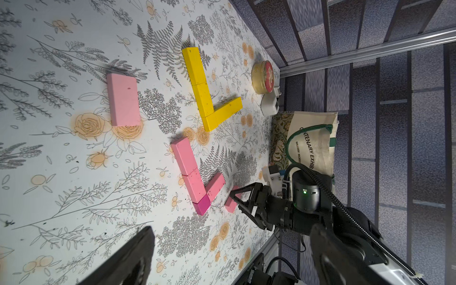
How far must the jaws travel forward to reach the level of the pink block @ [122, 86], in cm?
14.5 centimetres.

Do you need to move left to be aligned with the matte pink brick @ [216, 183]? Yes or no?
Yes.

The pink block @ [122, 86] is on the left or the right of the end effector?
Left.

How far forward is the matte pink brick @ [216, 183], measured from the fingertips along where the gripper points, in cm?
21.7 centimetres.

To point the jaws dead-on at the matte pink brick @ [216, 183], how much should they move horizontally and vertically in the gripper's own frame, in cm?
Left by 3.1 centimetres; down by 15.1 centimetres.

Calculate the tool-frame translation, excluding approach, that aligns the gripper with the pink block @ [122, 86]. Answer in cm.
Left by 13.4 centimetres; up by 5.5 centimetres.

